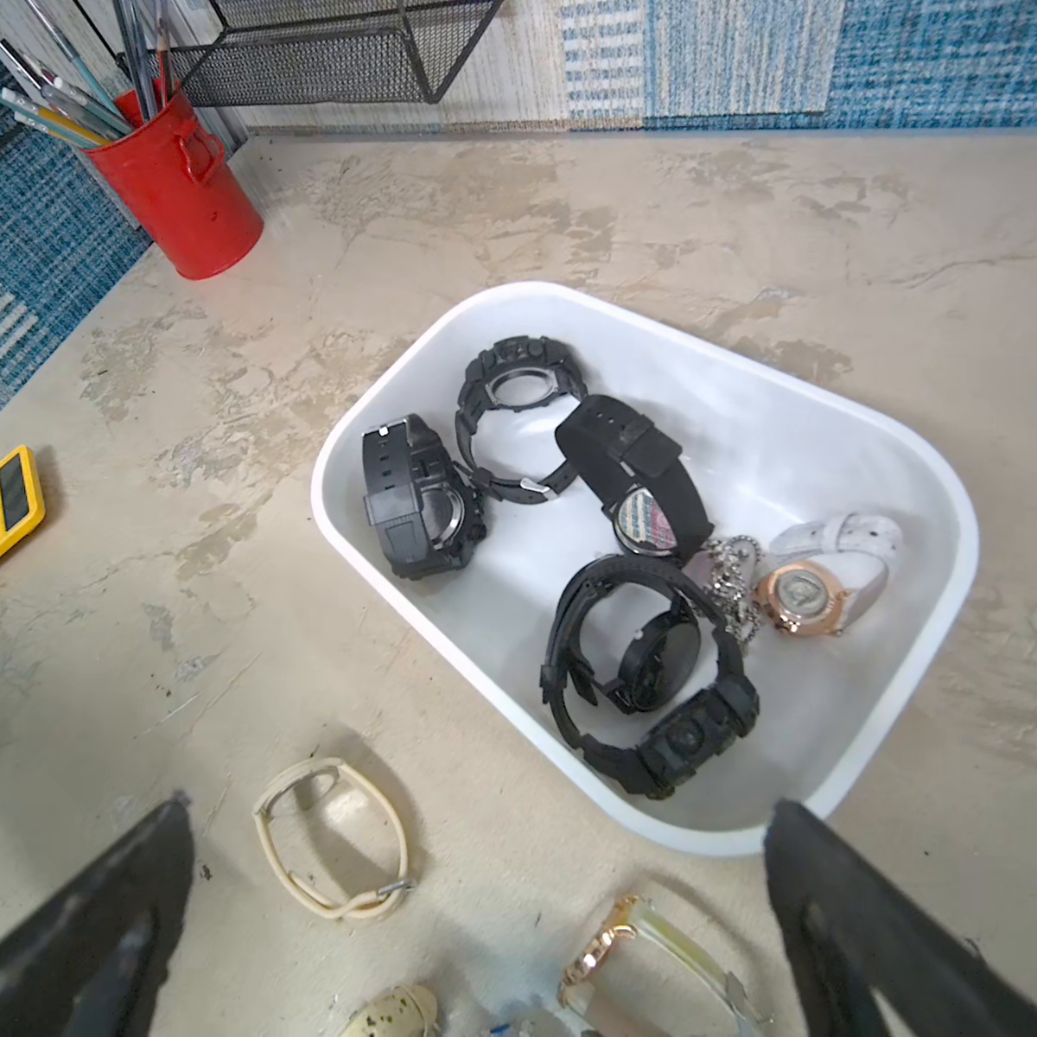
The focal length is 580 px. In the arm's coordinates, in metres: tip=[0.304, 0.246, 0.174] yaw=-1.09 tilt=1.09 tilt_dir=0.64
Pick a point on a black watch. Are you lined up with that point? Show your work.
Black watch: at (400, 459)
Going straight down, the gripper lands at: (602, 905)
Gap right in the image ≈ -0.065 m
Gap up in the image ≈ 0.157 m
Image right, in the arm's axes = (cos(yaw), sin(yaw)) = (cos(-1.09), sin(-1.09)) = (0.462, -0.887)
Image up, in the arm's axes = (-sin(yaw), cos(yaw)) = (0.887, 0.462)
Move = gap right * image right + gap up * image up = -0.065 * (0.462, -0.887) + 0.157 * (0.887, 0.462) = (0.109, 0.130) m
Goal = tip + move = (0.304, 0.246) + (0.109, 0.130) = (0.413, 0.376) m
Distance to move = sqrt(0.109^2 + 0.130^2) = 0.170 m
Lined up (within 0.02 m)? 0.170 >= 0.02, so no
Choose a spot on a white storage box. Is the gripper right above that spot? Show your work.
White storage box: at (792, 455)
Going straight down, the gripper lands at: (602, 905)
Gap right in the image ≈ 0.103 m
Gap up in the image ≈ 0.152 m
Image right, in the arm's axes = (cos(yaw), sin(yaw)) = (cos(-1.09), sin(-1.09)) = (0.462, -0.887)
Image up, in the arm's axes = (-sin(yaw), cos(yaw)) = (0.887, 0.462)
Move = gap right * image right + gap up * image up = 0.103 * (0.462, -0.887) + 0.152 * (0.887, 0.462) = (0.182, -0.021) m
Goal = tip + move = (0.304, 0.246) + (0.182, -0.021) = (0.486, 0.225) m
Distance to move = sqrt(0.182^2 + (-0.021)^2) = 0.183 m
Lined up (within 0.02 m)? 0.183 >= 0.02, so no
